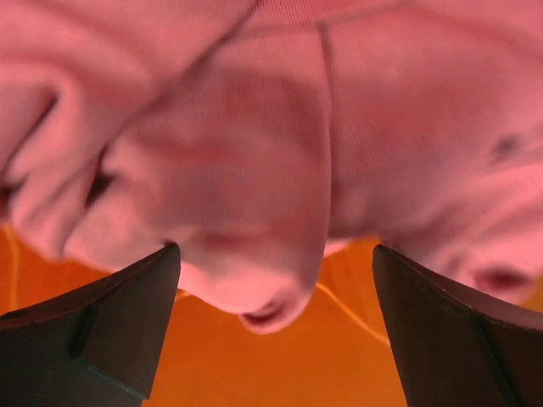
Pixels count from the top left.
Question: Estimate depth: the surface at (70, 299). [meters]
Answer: about 0.083 m

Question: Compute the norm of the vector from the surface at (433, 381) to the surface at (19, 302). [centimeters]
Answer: about 19.5 cm

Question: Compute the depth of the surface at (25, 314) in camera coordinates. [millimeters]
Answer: about 70 mm

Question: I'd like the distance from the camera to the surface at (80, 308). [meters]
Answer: about 0.075 m

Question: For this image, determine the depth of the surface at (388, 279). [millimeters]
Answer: about 123 mm

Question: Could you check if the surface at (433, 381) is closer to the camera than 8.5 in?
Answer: yes

